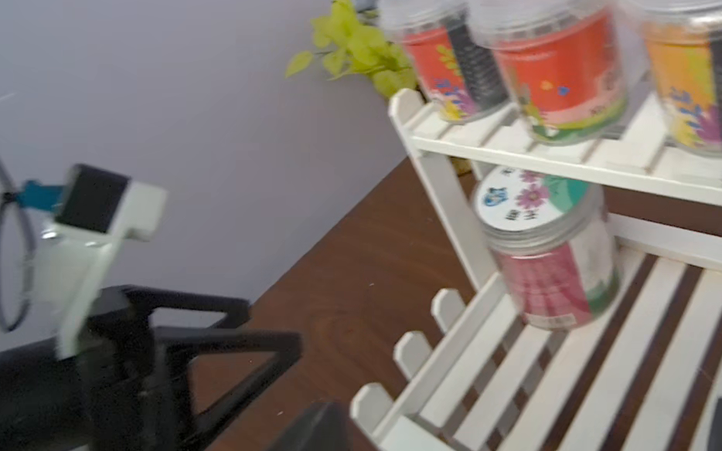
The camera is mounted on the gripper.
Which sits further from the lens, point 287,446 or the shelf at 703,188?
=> the shelf at 703,188
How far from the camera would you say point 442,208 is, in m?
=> about 0.352 meters
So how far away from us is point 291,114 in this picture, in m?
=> about 0.814 meters
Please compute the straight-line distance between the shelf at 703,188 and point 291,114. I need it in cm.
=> about 69.3 centimeters
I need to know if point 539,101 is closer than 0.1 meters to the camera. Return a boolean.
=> false
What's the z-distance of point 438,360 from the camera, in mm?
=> about 368 millimeters
